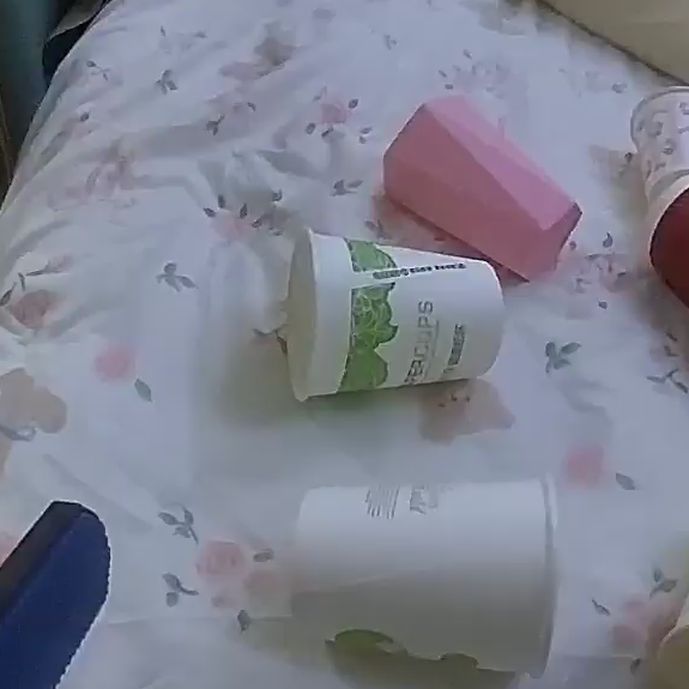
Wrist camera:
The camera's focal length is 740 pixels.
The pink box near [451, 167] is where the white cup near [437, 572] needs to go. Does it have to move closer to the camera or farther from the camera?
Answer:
Farther
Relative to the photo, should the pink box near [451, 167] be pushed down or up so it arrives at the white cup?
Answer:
Down
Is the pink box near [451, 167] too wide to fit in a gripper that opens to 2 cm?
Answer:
Yep
